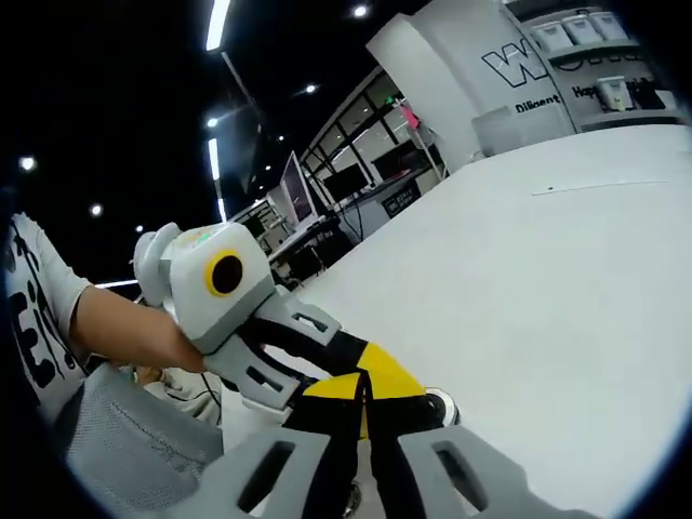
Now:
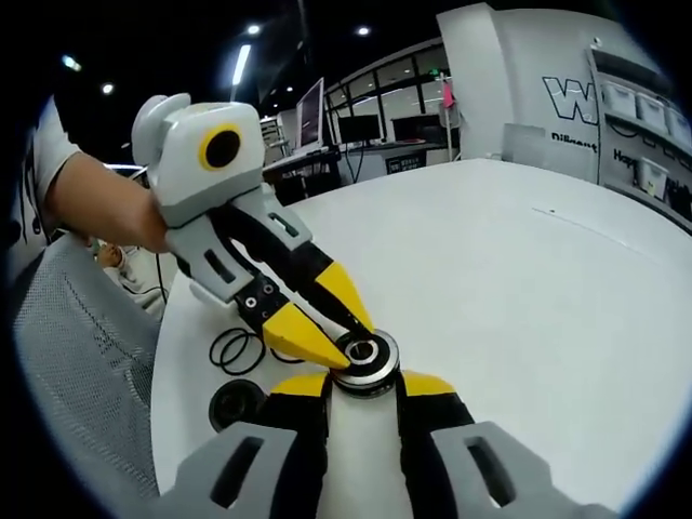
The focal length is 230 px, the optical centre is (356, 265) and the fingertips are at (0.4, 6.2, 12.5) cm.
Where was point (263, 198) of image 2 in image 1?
[282, 300]
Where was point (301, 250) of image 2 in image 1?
[334, 342]
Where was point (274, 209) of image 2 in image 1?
[296, 308]
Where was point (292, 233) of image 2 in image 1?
[321, 327]
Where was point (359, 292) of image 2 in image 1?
[399, 361]
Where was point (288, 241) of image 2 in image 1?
[319, 337]
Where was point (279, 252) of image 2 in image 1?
[314, 349]
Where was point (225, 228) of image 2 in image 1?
[257, 339]
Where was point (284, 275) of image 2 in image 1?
[326, 366]
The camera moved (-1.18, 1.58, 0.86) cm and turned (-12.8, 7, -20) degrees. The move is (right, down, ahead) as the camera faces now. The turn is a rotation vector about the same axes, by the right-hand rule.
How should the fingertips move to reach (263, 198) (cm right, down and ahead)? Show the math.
Same point in image 1: (282, 300)
Lens distortion: too large to triangulate
Estimated depth ≈ 13.8 cm
Right of the camera ≈ -6.1 cm
Down from the camera ≈ -4.4 cm
Offset = (right, down, depth) − fingertips = (-6.1, -4.4, 13.8) − (0.4, 6.2, 12.5) = (-6.5, -10.6, 1.3) cm
Would the fingertips close on that exact spot? no
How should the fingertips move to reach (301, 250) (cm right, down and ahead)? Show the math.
Same point in image 1: (334, 342)
Lens distortion: too large to triangulate
Estimated depth ≈ 13.5 cm
Right of the camera = (x − centre x) × depth ÷ focal length = (301 − 356) × 13.5 ÷ 230 = -3.2 cm
Down from the camera = (y − centre y) × depth ÷ focal length = (250 − 265) × 13.5 ÷ 230 = -0.9 cm
Offset = (right, down, depth) − fingertips = (-3.2, -0.9, 13.5) − (0.4, 6.2, 12.5) = (-3.6, -7.1, 1.0) cm
Would the fingertips close on that exact spot? no
